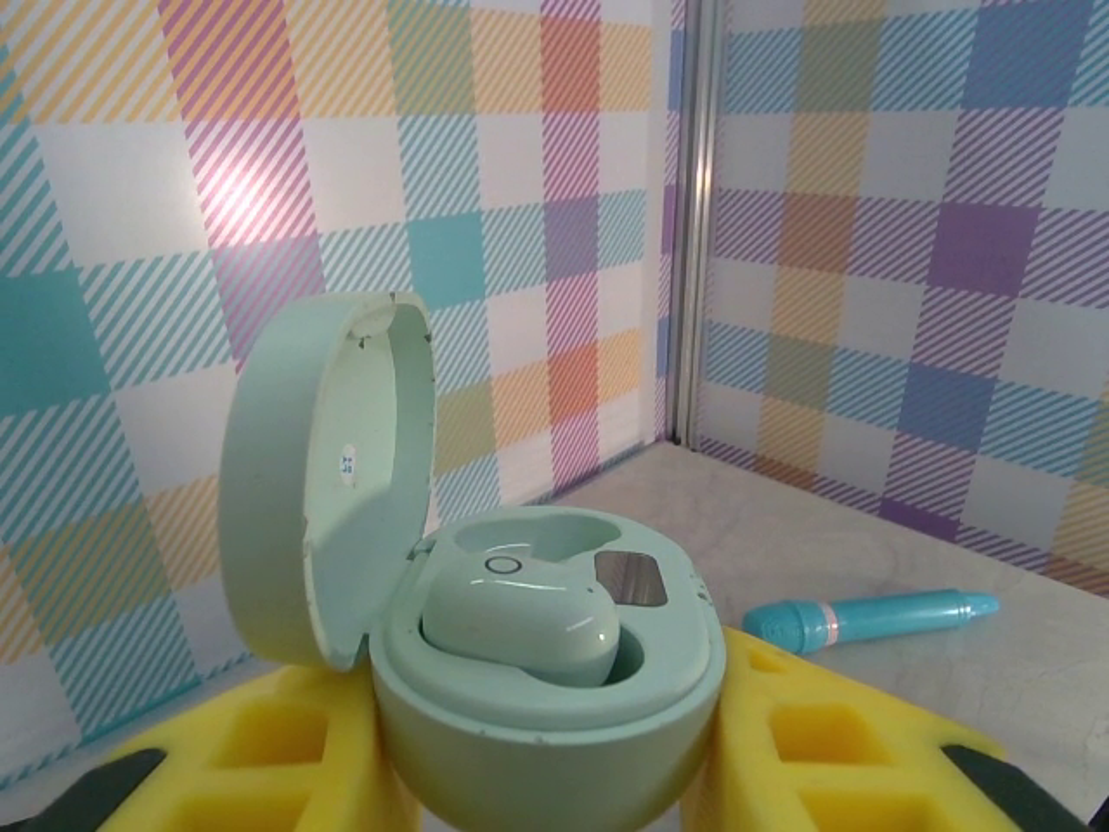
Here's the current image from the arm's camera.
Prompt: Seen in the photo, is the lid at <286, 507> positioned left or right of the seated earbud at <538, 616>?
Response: left

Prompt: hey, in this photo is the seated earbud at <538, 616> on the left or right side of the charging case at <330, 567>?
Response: right

